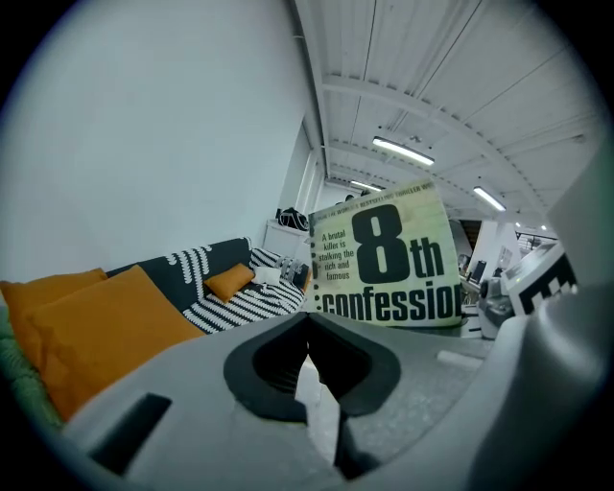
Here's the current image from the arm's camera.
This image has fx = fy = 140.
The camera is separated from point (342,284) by 0.6 ft.
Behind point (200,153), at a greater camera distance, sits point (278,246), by 3.8 ft.
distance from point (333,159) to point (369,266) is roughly 16.6 ft
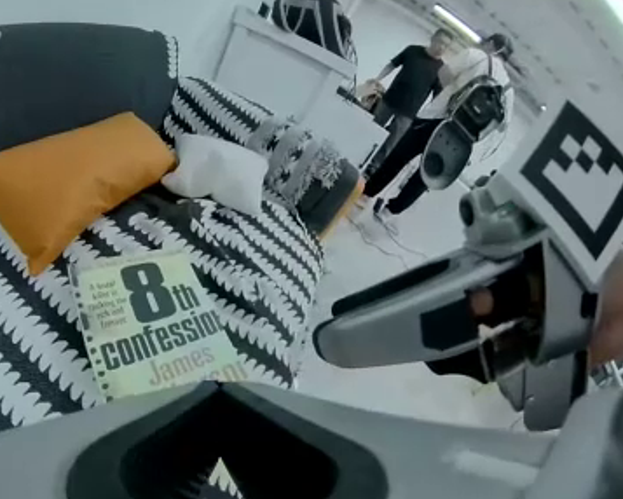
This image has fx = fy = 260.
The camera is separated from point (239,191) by 1.7 ft.
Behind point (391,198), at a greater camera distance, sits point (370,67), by 4.0 ft.
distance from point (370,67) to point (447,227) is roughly 8.6 ft
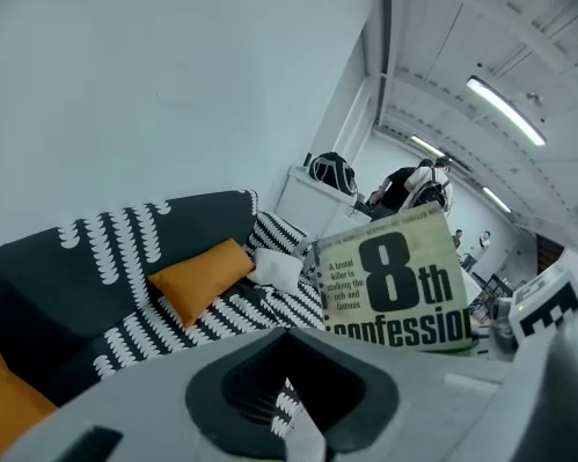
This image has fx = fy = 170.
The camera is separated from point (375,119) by 13.8 ft.
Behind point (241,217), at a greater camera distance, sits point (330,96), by 1.2 ft.
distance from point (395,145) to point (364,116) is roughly 6.7 ft
